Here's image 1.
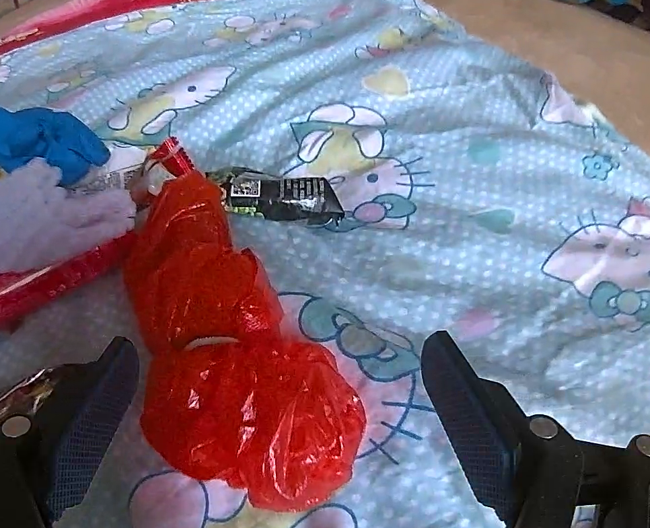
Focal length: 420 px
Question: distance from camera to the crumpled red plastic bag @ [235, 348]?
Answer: 4.9 in

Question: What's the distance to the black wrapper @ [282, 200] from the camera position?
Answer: 7.5 in

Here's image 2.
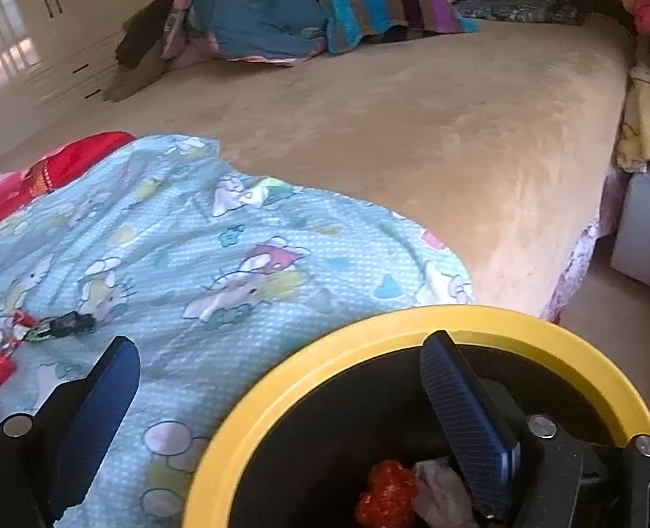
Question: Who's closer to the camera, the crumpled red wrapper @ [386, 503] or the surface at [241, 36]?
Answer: The crumpled red wrapper @ [386, 503]

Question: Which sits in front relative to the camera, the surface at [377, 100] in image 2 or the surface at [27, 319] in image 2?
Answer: The surface at [27, 319] in image 2

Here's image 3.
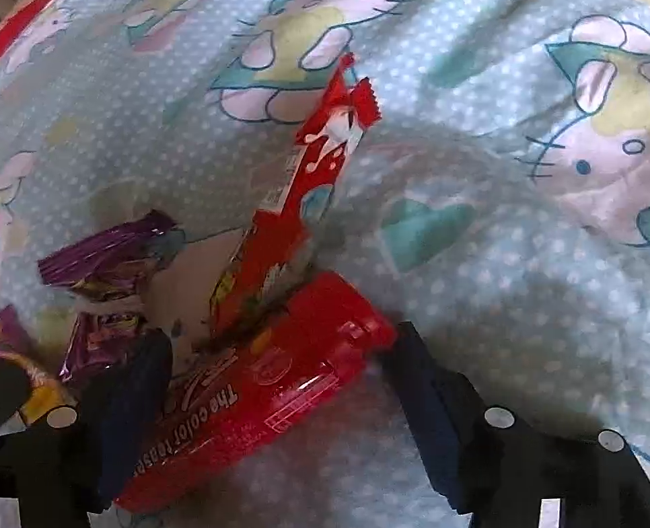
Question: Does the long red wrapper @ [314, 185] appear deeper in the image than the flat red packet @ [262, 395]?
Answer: Yes

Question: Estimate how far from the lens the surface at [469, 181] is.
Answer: 5.0 in

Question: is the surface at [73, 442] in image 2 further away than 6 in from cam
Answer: No

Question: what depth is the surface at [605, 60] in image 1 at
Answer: 17.9 in

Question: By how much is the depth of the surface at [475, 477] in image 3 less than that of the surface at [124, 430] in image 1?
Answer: 2.6 in

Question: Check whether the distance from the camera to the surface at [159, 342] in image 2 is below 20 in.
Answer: Yes

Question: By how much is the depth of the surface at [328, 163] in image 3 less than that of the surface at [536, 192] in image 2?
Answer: 13.5 in

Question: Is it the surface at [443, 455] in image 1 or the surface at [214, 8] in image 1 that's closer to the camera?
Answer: The surface at [443, 455] in image 1

